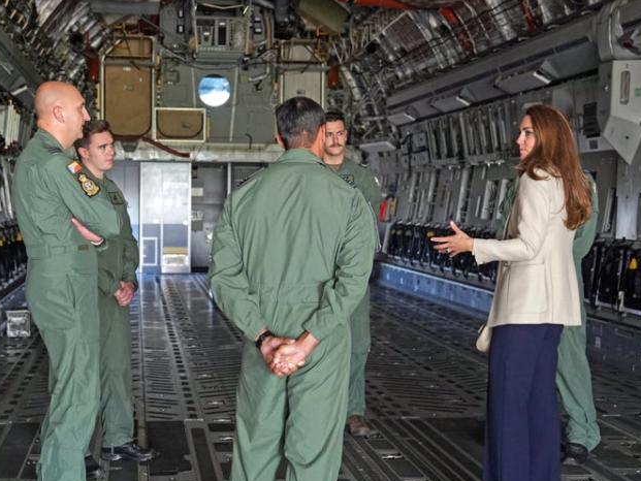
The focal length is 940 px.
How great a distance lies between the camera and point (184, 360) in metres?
9.29

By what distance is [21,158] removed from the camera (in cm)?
442

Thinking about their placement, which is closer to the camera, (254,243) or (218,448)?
(254,243)

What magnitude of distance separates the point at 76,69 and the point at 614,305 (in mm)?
12153

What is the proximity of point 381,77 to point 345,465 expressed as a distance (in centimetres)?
1293

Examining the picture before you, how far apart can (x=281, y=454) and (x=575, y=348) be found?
8.91 ft

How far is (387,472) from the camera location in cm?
550

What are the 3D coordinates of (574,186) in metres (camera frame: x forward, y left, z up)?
(4.26, -1.15, 0.24)

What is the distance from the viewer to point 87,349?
4398 millimetres

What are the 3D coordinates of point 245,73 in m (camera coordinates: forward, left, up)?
(18.47, 1.47, 3.23)

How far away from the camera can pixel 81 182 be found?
427 cm

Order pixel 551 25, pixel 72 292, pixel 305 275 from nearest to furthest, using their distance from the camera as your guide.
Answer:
pixel 305 275, pixel 72 292, pixel 551 25

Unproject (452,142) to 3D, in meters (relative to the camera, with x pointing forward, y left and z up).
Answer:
(15.43, -2.16, 1.59)

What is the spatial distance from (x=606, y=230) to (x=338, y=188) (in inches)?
289

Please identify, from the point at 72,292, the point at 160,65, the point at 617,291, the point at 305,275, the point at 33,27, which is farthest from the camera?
the point at 160,65

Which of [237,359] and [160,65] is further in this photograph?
[160,65]

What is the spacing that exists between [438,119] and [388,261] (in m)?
3.31

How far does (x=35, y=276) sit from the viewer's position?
4.33m

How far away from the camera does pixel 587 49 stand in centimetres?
995

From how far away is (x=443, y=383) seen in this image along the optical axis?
8243 millimetres

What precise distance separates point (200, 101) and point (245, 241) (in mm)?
15137

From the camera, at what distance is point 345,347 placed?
11.8ft

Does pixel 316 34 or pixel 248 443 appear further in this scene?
pixel 316 34
